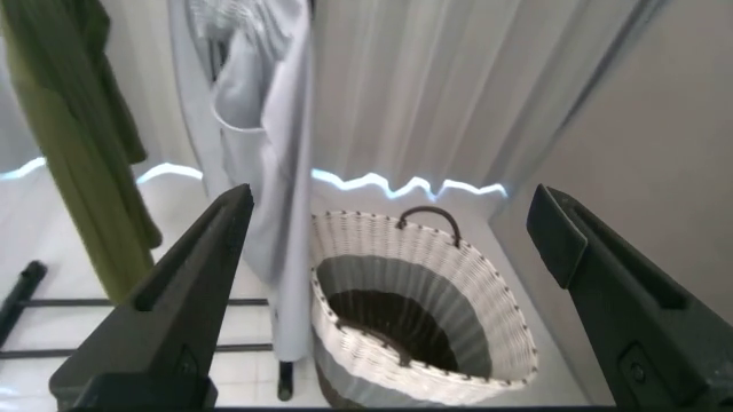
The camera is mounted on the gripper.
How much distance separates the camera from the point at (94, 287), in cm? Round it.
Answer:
108 centimetres
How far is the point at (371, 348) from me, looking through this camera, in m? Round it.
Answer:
0.65 metres
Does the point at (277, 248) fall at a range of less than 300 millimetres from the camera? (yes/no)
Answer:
no
